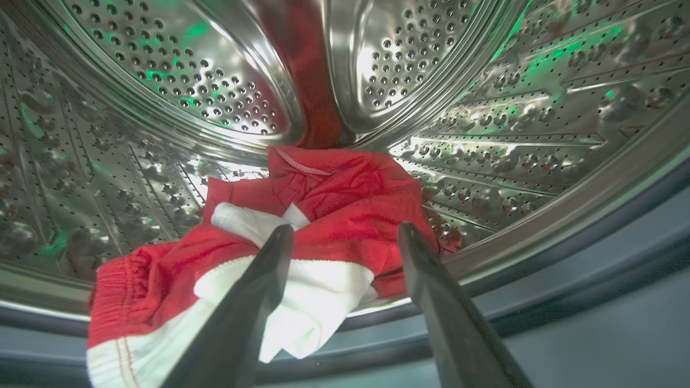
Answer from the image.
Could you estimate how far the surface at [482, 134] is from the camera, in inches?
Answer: 11.5in.
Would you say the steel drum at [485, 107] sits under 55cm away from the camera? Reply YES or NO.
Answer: YES
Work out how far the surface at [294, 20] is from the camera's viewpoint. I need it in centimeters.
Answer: Its depth is about 28.8cm.
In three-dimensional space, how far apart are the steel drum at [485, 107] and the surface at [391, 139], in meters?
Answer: ~0.127m
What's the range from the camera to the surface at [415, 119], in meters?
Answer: 0.365m, roughly.
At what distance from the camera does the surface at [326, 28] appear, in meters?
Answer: About 0.300m.
